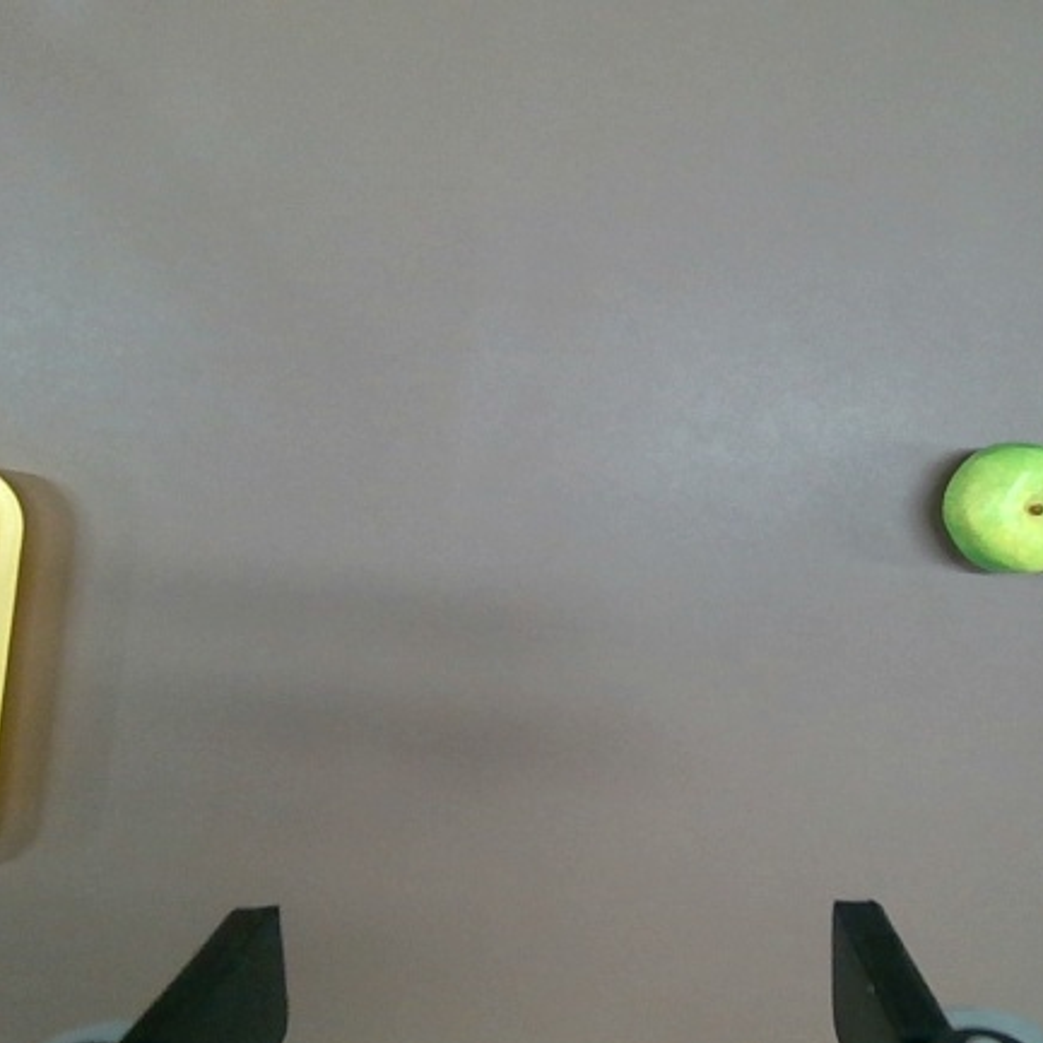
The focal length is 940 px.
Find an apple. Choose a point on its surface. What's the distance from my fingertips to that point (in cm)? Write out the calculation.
Where the fingertips would meet: pixel (558, 921), depth ≈ 16.4 cm
Apple: pixel (1017, 511), depth ≈ 54.6 cm
Ahead = object depth - fingertip depth = 54.6 - 16.4 = 38.2 cm
Right of the fingertips ≈ 24.4 cm
Down from the fingertips ≈ -10.1 cm
Straight-line distance = √(ahead² + right² + down²) = √(38.2² + 24.4² + (-10.1)²) = 46.4 cm
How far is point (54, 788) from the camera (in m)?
0.622
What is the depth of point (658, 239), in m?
0.591
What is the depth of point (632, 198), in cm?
58.8
